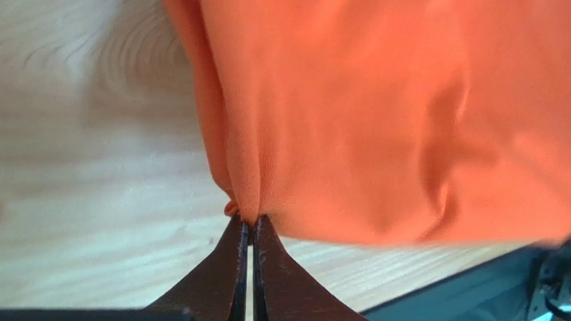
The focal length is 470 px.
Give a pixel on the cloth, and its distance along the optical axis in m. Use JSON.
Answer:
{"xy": [403, 70], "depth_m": 0.242}

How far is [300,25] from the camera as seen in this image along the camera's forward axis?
20.7 cm

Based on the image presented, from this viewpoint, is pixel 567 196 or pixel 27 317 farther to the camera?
pixel 567 196

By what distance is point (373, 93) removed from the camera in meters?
0.232

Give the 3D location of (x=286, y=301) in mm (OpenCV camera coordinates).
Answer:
(0, 24, 79)

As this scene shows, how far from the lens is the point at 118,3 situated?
0.166 metres

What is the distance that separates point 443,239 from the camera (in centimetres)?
23.3

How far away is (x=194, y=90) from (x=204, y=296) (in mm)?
123

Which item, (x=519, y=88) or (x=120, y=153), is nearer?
(x=120, y=153)

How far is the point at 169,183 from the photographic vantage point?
0.201 meters

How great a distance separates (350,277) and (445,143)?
105 mm

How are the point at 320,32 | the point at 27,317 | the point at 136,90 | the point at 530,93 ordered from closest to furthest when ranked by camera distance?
the point at 27,317, the point at 136,90, the point at 320,32, the point at 530,93

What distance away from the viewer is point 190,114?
19.7 centimetres

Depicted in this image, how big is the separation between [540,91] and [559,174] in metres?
0.049

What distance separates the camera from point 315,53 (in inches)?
8.44

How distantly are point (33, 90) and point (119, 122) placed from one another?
0.109 ft

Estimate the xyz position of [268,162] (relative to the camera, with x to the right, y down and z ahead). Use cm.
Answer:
(-0.7, 0.1, 18.5)

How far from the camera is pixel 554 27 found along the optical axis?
27.8 cm
